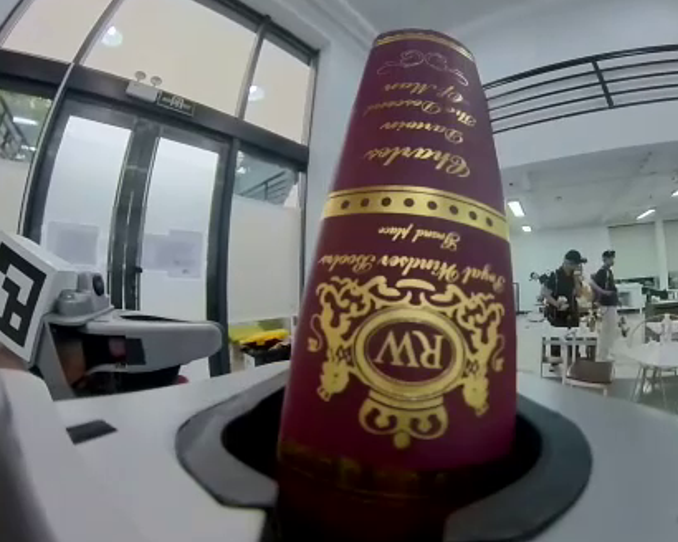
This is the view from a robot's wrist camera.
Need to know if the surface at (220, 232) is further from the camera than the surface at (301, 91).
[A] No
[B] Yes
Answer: A
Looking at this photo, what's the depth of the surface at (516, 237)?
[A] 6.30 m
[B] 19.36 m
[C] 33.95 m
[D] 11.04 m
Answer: A
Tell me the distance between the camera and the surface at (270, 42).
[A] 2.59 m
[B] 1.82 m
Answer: A
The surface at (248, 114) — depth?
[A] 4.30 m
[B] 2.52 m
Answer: B
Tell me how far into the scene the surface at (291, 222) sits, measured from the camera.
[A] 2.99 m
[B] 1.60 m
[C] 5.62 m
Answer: A
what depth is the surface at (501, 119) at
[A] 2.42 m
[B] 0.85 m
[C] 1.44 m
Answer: A
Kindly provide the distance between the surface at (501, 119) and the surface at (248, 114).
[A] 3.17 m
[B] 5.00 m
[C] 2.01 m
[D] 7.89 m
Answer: A
